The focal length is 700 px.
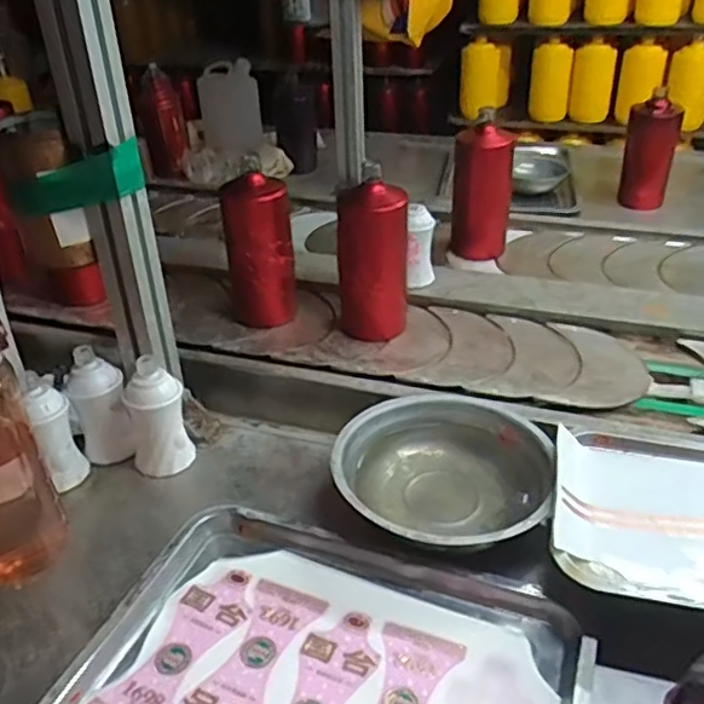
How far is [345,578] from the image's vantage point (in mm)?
576

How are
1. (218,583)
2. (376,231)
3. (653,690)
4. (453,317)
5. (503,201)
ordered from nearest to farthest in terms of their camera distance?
(653,690) → (218,583) → (376,231) → (453,317) → (503,201)

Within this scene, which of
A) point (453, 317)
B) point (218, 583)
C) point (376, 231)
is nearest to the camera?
point (218, 583)

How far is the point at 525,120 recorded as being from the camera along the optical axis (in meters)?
1.624

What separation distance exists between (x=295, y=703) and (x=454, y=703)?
0.360 ft

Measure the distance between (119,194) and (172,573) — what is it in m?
0.328

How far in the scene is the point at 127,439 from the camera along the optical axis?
70.1 cm

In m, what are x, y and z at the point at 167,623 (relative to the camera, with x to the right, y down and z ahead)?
(-0.144, 0.212, 0.547)

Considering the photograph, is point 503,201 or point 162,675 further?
point 503,201

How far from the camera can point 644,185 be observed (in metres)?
1.297

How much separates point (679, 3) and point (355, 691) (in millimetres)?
1726

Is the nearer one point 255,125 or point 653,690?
point 653,690

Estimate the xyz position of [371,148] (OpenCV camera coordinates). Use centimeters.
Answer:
(5.1, -51.7, 178.1)

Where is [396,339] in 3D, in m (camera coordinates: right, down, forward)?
(0.054, -0.016, 0.859)

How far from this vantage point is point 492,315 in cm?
91.0

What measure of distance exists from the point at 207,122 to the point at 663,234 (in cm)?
100.3

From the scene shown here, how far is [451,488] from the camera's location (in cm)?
65.8

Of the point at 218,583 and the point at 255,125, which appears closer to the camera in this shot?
the point at 218,583

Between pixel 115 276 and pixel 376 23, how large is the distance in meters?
0.786

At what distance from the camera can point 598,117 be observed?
1.693 metres

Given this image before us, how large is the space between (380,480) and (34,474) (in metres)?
0.299

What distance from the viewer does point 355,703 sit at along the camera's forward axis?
19.21 inches

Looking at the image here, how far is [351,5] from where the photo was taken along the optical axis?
3.767 ft
